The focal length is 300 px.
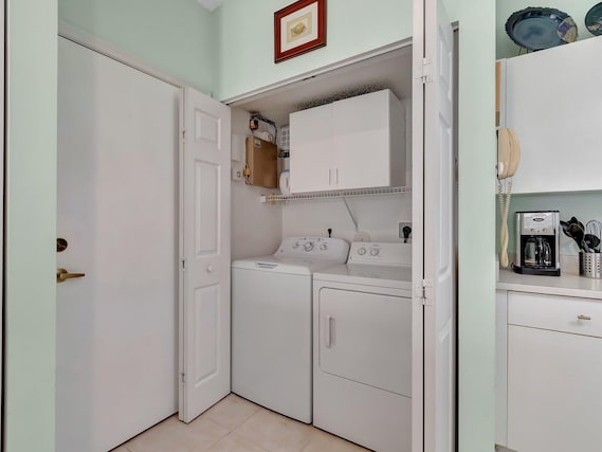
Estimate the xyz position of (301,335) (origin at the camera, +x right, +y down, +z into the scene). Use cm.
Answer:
(0, 70, 192)

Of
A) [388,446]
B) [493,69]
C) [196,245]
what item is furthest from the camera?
[196,245]

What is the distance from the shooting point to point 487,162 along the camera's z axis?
4.43 feet

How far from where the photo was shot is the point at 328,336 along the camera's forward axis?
1817 millimetres

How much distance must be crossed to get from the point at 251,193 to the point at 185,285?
1016 millimetres

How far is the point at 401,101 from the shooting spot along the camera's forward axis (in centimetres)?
238

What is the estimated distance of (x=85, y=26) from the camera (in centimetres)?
151

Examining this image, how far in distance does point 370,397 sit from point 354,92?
2.06 meters

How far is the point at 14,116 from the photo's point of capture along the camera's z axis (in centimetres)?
78

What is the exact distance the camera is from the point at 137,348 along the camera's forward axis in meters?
1.75

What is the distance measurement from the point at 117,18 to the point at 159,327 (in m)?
1.82

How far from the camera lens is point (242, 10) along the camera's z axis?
207cm

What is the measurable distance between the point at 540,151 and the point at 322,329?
1563mm

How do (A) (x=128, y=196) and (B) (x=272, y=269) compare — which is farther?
(B) (x=272, y=269)

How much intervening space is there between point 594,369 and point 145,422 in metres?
2.33

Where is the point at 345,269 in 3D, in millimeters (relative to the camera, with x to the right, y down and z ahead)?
(301, 296, 2047)

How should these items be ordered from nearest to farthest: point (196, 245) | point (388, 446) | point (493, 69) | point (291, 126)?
point (493, 69) → point (388, 446) → point (196, 245) → point (291, 126)

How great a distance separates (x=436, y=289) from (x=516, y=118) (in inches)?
49.6

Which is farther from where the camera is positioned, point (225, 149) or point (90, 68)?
point (225, 149)

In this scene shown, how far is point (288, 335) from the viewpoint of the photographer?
1971 millimetres

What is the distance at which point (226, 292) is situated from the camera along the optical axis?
87.2 inches

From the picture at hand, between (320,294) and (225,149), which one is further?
(225,149)

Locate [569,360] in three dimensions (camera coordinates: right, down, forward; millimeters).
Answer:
(1195, 599, 1358)
